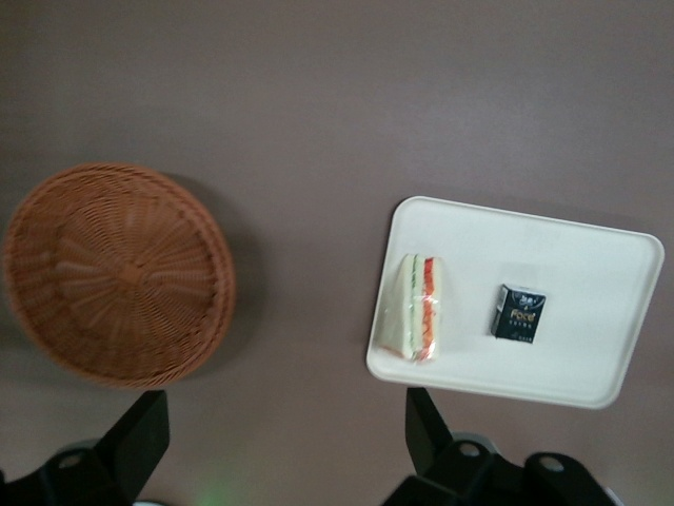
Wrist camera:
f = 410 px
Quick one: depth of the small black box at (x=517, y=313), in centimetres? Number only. 55.5
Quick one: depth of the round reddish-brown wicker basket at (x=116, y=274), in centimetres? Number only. 55.1
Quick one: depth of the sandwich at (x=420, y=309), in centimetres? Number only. 55.3
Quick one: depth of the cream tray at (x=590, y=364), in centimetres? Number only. 60.1
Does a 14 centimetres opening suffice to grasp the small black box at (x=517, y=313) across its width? yes
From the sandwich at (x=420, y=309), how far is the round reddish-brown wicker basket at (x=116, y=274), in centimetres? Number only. 41.5
